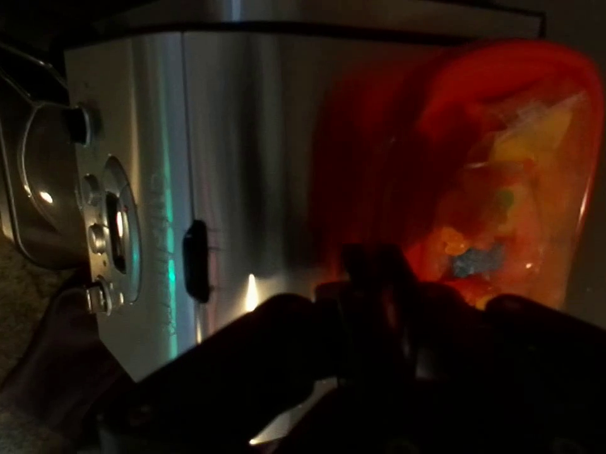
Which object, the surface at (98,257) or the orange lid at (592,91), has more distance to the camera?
the surface at (98,257)

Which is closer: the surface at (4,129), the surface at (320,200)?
the surface at (320,200)

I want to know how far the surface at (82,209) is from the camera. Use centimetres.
about 23.7cm

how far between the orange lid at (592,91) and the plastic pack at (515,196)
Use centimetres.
about 4.6cm

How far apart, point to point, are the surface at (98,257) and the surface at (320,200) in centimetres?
about 13.2cm

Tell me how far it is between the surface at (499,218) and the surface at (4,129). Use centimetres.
about 36.4cm

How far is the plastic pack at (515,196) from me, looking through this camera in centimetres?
about 17.3cm

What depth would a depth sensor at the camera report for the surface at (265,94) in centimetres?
about 15.1cm

